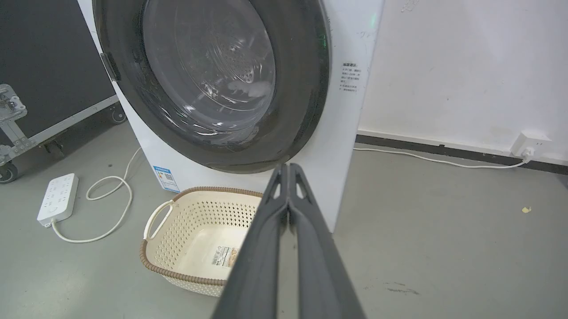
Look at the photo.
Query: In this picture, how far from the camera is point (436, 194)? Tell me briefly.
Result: In camera coordinates, point (436, 194) has a depth of 0.762 m.
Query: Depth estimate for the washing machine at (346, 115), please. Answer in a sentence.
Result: The distance between the camera and the washing machine at (346, 115) comes out to 0.397 m.
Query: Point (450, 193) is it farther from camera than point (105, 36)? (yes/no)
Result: Yes.
